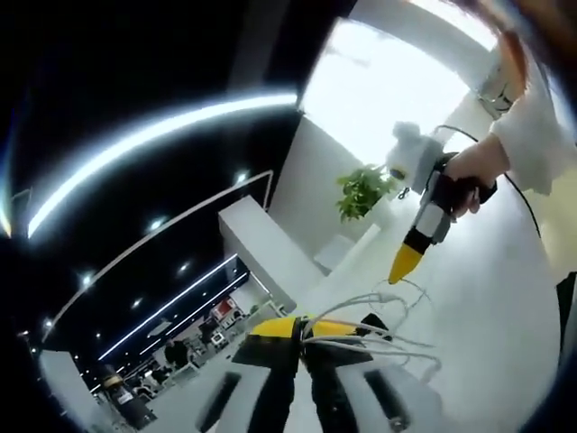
1. Okay, the point at column 230, row 121 versus the point at column 426, row 323: which one's closer to the camera?
the point at column 426, row 323
2. How far back from the lens is the point at column 375, row 82? A rough figure will do.
1.6 metres
3. Who is nearer to the camera, the point at column 345, row 150 or the point at column 335, row 339?
the point at column 335, row 339
4. For my depth test, please say which of the point at column 435, row 183 and the point at column 246, row 137 is the farther object.
the point at column 246, row 137
5. Measure how far the point at column 345, row 150 and the point at column 246, row 137 are from each other. A rough figure will do.
1.4 metres
6. How much distance lies between the point at column 335, row 339 and the point at column 230, row 121, point to point? A rough figure will do.
2.5 metres
7. What is the distance between the point at column 375, row 82 and the point at column 426, row 323, measured point to point? A rough figure will do.
2.5 metres
